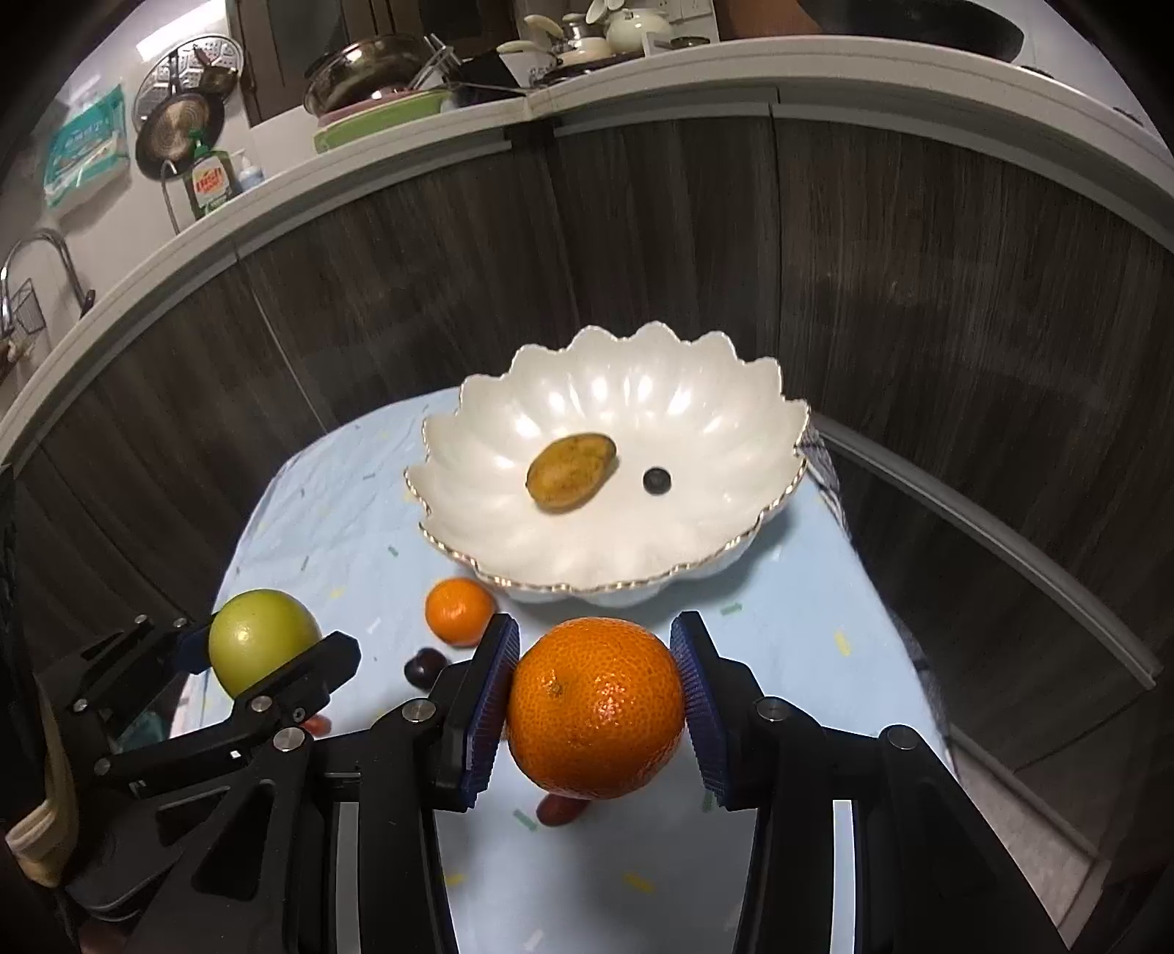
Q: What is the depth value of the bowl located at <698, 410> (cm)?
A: 37.2 centimeters
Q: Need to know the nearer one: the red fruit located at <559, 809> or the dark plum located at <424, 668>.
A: the red fruit
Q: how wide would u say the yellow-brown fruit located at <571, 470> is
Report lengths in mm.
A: 51 millimeters
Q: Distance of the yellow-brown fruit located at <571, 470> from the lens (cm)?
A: 31.5 centimeters
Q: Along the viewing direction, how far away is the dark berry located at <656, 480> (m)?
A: 0.327 meters
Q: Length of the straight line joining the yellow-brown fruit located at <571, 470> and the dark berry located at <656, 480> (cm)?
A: 6.3 centimeters
